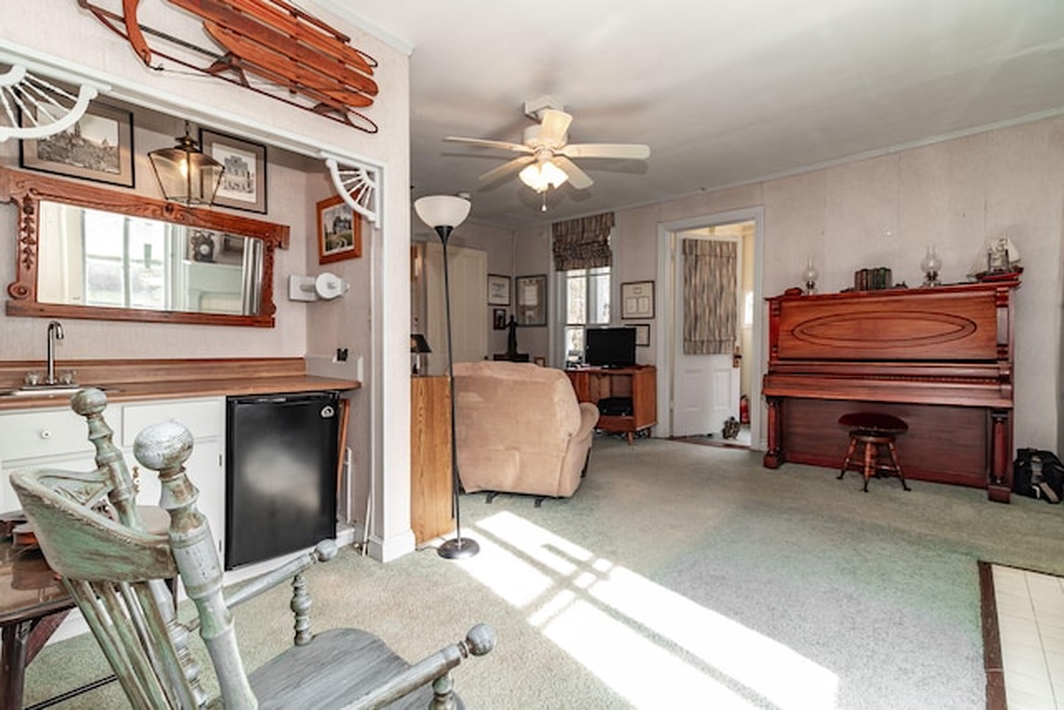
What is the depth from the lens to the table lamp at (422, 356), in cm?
423.0
